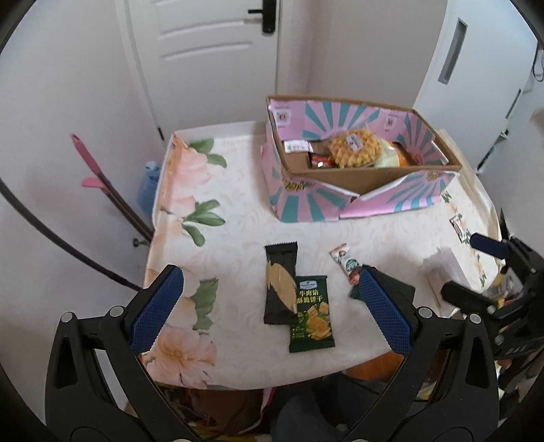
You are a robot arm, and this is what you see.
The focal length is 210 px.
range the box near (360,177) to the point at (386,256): 13.0 centimeters
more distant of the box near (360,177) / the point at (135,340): The box near (360,177)
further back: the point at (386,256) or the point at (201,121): The point at (201,121)
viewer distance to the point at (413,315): 6.0 centimeters
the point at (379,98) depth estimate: 51.6 centimeters
